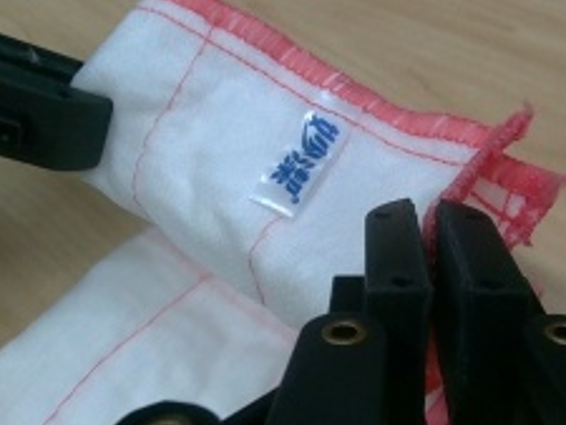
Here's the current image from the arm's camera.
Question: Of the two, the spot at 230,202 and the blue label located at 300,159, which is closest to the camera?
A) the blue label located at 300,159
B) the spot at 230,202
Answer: A)

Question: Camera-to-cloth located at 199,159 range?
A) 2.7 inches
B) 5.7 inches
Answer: B)

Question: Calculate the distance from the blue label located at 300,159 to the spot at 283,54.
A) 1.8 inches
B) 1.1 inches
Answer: B)

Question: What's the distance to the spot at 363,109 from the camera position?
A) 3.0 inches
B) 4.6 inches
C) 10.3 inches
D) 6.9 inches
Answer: B)

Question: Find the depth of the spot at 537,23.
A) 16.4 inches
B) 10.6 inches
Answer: B)

